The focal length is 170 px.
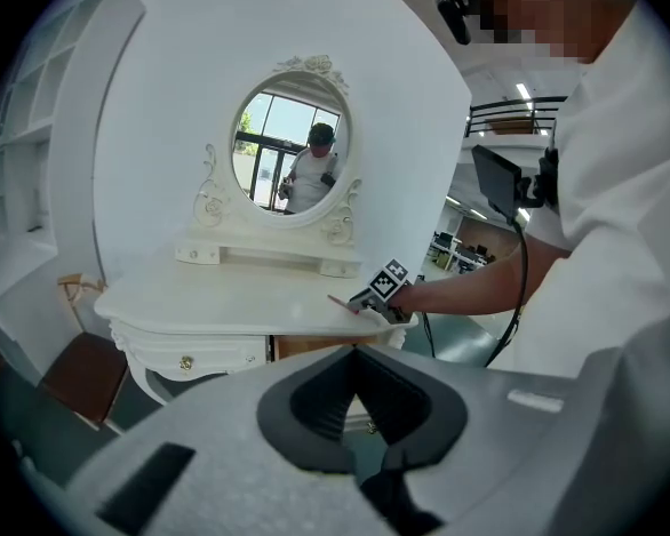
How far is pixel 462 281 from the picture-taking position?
0.31 meters

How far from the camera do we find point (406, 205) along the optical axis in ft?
2.72

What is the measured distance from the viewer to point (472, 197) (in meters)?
3.62

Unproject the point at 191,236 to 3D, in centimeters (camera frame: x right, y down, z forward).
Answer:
(-51.8, -11.2, 52.2)

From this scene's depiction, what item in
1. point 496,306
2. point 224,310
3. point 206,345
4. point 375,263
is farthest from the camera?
point 375,263

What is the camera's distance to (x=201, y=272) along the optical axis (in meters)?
0.50

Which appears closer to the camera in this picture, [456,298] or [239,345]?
[456,298]

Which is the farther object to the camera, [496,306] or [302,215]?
[302,215]

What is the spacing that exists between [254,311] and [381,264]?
702 millimetres

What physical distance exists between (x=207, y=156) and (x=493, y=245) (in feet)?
20.73

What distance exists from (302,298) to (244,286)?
0.615 feet

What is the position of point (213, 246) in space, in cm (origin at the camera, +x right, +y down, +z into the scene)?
(-42.4, -7.3, 53.5)

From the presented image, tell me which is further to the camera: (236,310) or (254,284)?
(254,284)

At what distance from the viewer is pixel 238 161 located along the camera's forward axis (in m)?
0.56

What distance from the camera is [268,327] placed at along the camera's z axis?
398mm

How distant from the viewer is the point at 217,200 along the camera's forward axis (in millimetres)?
563

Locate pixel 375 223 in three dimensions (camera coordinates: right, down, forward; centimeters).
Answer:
(19.8, -22.0, 81.5)

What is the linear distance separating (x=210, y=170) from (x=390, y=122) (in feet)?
2.53

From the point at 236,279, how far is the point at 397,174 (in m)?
0.82

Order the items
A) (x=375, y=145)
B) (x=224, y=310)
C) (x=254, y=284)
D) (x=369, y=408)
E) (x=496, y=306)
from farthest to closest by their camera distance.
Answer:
(x=375, y=145) → (x=254, y=284) → (x=224, y=310) → (x=496, y=306) → (x=369, y=408)

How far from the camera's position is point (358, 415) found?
27.2 centimetres

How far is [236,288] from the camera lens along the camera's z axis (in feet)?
1.60

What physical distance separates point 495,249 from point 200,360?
20.762 ft
